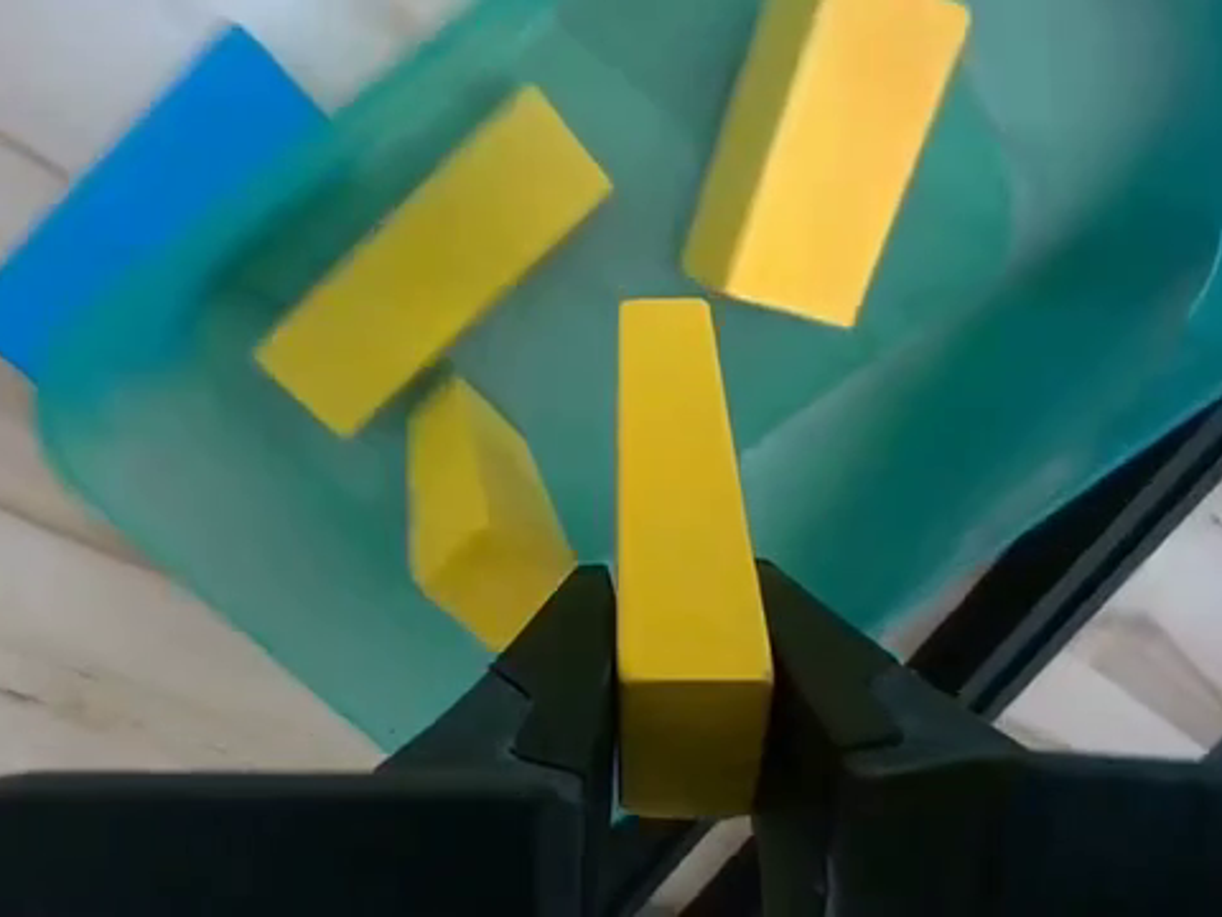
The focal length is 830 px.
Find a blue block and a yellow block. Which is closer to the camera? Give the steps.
Blue block: at (232, 115), depth: about 14.5 cm
Yellow block: at (696, 658), depth: about 7.8 cm
Compare the depths: 7.8 < 14.5
Closer to the camera: yellow block
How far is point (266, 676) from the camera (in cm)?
20.9
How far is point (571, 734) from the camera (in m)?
0.064
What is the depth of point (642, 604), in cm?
8.4
